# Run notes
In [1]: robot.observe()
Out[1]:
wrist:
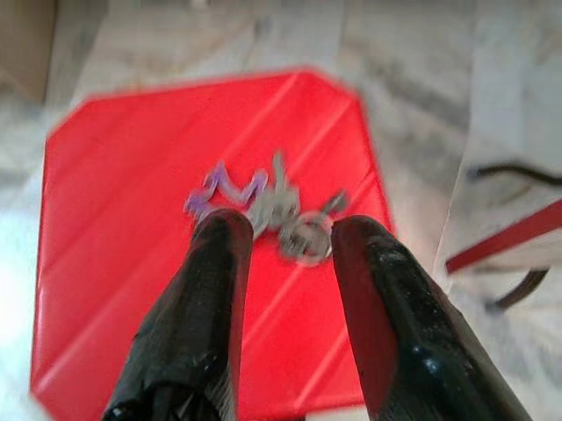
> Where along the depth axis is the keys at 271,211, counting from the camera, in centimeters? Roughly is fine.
27 centimeters
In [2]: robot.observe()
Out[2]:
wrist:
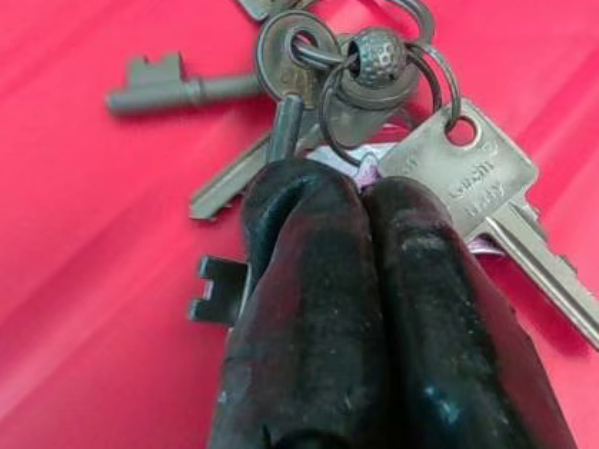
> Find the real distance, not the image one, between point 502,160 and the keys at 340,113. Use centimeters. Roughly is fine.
3 centimeters
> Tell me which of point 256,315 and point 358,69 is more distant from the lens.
point 358,69
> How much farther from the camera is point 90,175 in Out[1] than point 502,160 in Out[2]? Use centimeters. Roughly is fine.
18 centimeters
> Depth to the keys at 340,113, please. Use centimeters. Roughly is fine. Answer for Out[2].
12 centimeters
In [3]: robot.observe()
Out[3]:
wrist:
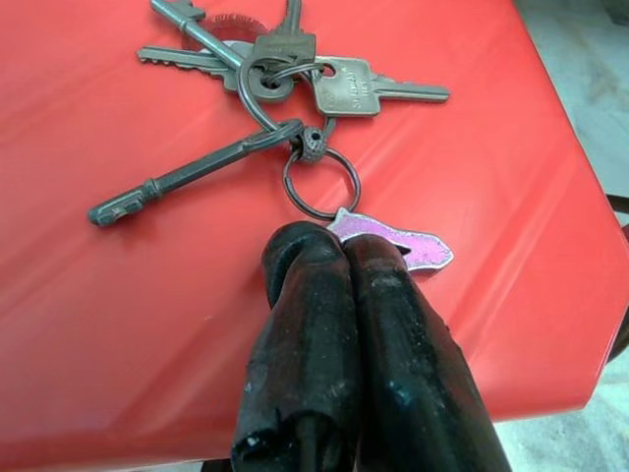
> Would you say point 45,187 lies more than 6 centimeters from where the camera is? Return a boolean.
true
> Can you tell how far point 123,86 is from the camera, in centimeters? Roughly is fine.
12 centimeters
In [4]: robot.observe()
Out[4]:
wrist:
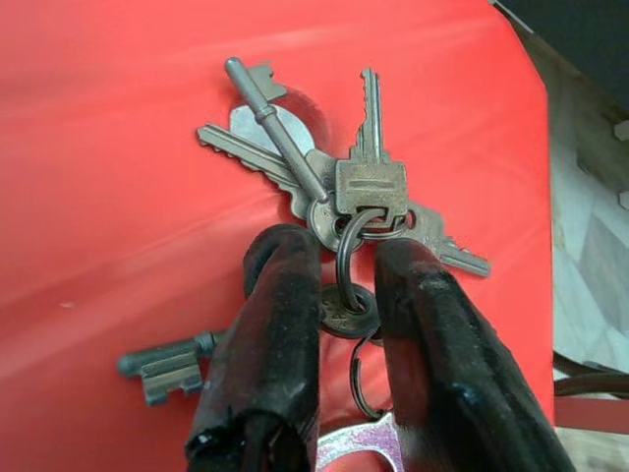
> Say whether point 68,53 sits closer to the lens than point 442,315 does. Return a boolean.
false
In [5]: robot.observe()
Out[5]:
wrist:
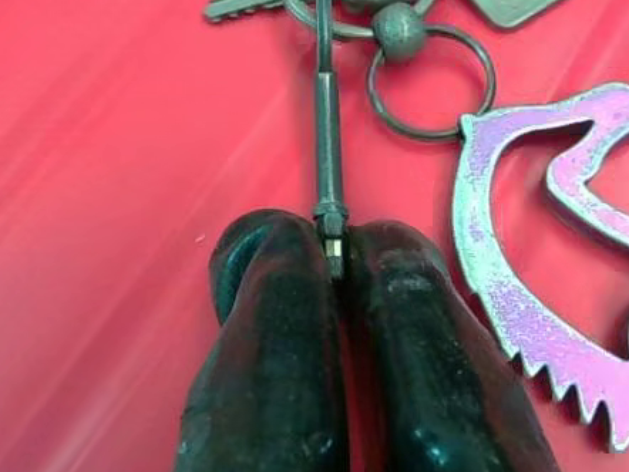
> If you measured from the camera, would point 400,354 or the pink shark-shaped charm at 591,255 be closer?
point 400,354
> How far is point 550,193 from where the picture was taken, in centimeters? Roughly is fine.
11 centimeters
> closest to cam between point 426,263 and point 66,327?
point 426,263
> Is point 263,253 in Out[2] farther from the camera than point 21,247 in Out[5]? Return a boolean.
false
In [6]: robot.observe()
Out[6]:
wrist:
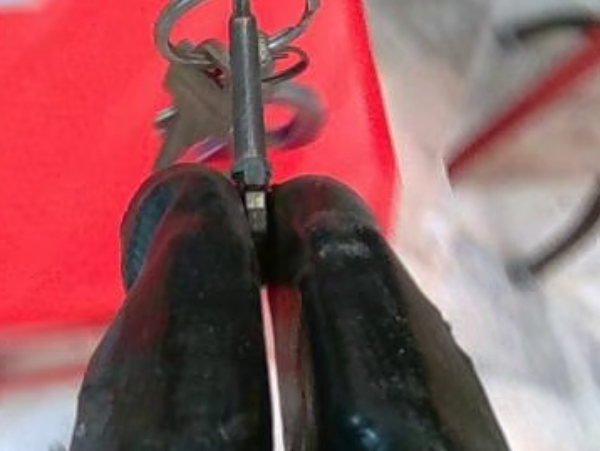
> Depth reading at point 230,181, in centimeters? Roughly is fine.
9 centimeters
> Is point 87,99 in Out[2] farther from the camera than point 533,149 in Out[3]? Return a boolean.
false
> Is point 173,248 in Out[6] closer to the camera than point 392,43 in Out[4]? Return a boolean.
true
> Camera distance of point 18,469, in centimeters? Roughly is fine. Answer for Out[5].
10 centimeters
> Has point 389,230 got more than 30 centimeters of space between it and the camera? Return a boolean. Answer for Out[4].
false
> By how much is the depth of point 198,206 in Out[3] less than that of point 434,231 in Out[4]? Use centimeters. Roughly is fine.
3 centimeters
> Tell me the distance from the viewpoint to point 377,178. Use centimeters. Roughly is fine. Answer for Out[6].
27 centimeters
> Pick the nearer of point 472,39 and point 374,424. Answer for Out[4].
point 374,424
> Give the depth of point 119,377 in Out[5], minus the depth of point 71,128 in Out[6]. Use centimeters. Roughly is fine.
-14 centimeters
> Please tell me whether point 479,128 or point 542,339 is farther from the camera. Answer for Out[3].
point 479,128
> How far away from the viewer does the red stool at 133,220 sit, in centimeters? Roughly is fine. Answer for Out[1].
27 centimeters
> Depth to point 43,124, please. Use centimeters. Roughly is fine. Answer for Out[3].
11 centimeters
